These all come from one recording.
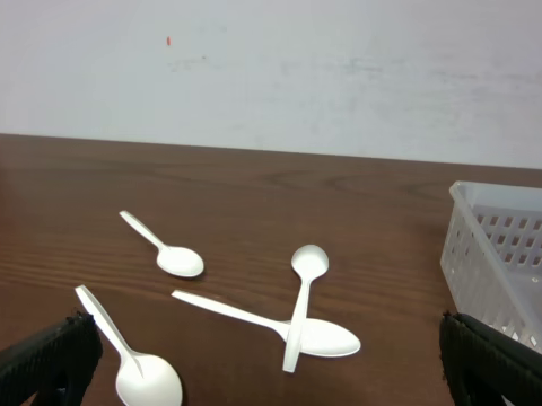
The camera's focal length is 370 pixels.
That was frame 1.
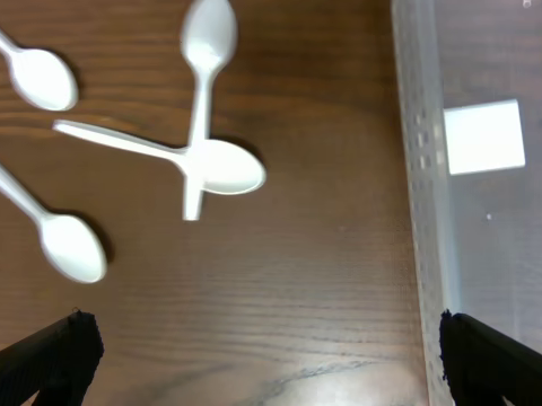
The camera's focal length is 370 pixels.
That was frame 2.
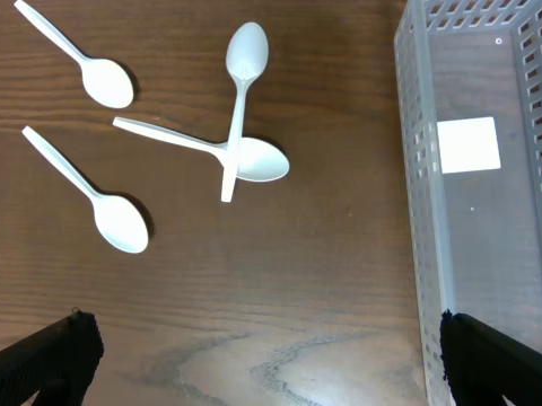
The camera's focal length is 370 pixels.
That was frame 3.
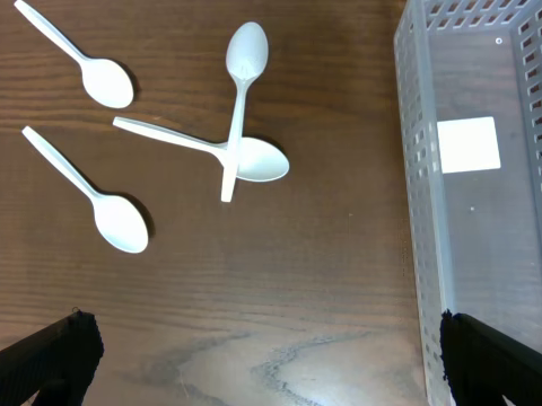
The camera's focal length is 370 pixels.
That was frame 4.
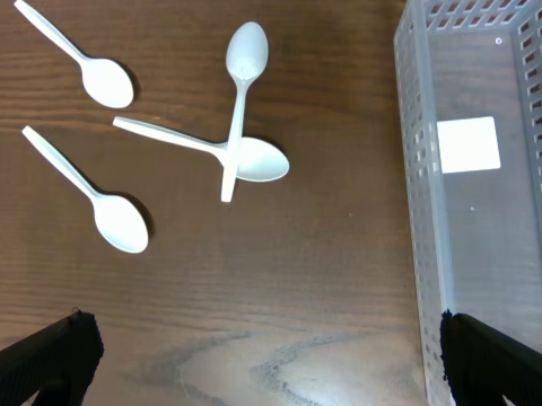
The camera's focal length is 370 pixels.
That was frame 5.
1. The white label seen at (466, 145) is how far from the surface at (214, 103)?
Approximately 22.4 centimeters.
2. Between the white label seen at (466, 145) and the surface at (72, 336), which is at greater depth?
The white label seen at (466, 145).
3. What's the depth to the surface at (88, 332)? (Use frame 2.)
Approximately 9.1 centimeters.
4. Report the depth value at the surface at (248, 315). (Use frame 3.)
Approximately 31.5 centimeters.
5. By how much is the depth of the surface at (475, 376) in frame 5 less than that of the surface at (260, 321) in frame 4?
23.3 centimeters.
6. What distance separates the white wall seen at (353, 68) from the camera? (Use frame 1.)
Approximately 53.4 centimeters.
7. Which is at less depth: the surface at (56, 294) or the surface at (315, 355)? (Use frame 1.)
The surface at (315, 355).
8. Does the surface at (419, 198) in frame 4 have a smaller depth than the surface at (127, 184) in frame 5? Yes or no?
Yes.
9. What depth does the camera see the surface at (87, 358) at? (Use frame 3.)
Approximately 9.0 centimeters.
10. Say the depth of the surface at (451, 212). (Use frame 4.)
Approximately 31.2 centimeters.
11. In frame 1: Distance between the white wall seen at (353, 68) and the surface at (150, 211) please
Approximately 34.9 centimeters.
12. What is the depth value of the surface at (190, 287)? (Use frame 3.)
Approximately 31.9 centimeters.
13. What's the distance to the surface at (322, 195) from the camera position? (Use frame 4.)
Approximately 32.0 centimeters.
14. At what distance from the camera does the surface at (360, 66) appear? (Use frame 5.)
Approximately 32.7 centimeters.
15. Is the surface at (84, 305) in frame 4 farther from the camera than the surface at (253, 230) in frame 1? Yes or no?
No.
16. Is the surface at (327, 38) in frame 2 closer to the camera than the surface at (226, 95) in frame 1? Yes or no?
Yes.
